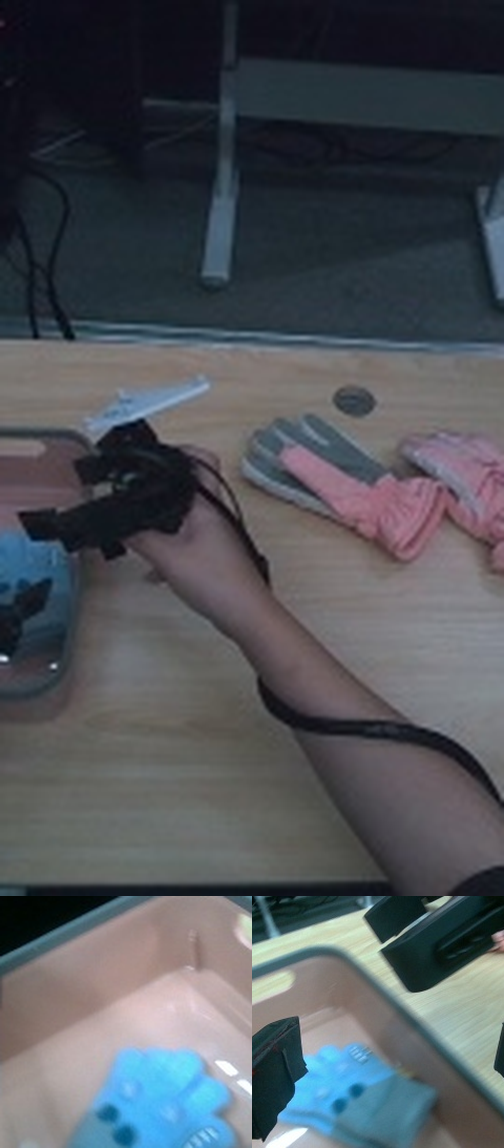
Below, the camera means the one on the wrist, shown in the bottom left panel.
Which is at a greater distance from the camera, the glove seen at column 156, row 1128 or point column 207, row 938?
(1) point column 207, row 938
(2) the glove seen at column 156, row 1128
1
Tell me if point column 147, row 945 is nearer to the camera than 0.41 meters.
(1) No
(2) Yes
2
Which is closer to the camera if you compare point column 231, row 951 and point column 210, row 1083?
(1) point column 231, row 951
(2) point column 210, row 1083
2
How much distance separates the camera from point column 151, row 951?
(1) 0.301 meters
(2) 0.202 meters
1
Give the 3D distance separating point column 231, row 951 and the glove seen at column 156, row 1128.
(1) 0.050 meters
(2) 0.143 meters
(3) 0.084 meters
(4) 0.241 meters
2
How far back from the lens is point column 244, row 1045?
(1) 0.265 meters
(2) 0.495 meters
1
